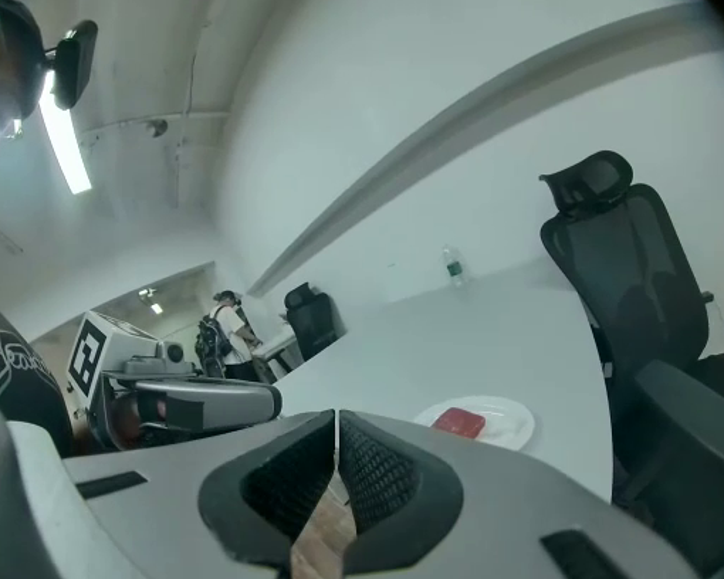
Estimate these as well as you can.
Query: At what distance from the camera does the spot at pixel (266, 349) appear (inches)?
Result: 73.3 in
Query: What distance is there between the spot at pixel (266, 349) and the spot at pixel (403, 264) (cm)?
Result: 148.2 cm
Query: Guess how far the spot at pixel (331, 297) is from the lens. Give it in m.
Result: 1.819 m
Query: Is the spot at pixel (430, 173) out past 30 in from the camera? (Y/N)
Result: Y
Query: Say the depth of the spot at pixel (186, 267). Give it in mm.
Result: 2322 mm
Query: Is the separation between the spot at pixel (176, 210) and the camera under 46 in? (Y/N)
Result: N
